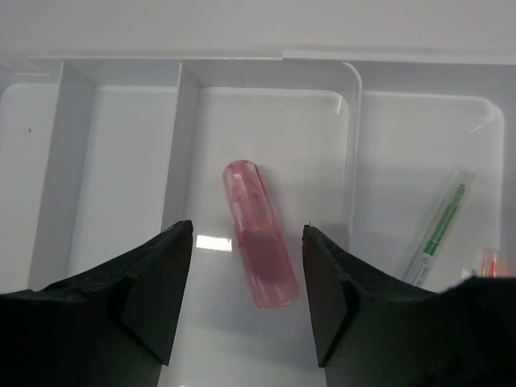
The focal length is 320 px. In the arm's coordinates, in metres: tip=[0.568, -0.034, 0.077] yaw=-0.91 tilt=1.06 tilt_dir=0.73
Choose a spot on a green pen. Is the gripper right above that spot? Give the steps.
Green pen: at (425, 257)
Where the gripper would land: (257, 235)
Gap right in the image ~ 0.097 m
Gap up in the image ~ -0.012 m
Image right, in the arm's axes = (cos(yaw), sin(yaw)) = (cos(-0.91), sin(-0.91)) = (0.614, -0.790)
Image up, in the arm's axes = (-sin(yaw), cos(yaw)) = (0.790, 0.614)
Move = gap right * image right + gap up * image up = 0.097 * (0.614, -0.790) + (-0.012) * (0.790, 0.614) = (0.050, -0.084) m
New position = tip + move = (0.568, -0.034) + (0.050, -0.084) = (0.618, -0.118) m
Length of the move = sqrt(0.050**2 + (-0.084)**2) = 0.098 m
Lined up (within 0.02 m)? 0.098 >= 0.02, so no
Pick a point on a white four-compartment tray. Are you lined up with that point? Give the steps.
White four-compartment tray: at (117, 147)
Where the gripper would land: (257, 235)
Gap right in the image ~ -0.099 m
Gap up in the image ~ 0.062 m
Image right, in the arm's axes = (cos(yaw), sin(yaw)) = (cos(-0.91), sin(-0.91)) = (0.614, -0.790)
Image up, in the arm's axes = (-sin(yaw), cos(yaw)) = (0.790, 0.614)
Move = gap right * image right + gap up * image up = -0.099 * (0.614, -0.790) + 0.062 * (0.790, 0.614) = (-0.012, 0.116) m
New position = tip + move = (0.568, -0.034) + (-0.012, 0.116) = (0.556, 0.082) m
Length of the move = sqrt((-0.012)**2 + 0.116**2) = 0.117 m
Lined up (within 0.02 m)? 0.117 >= 0.02, so no
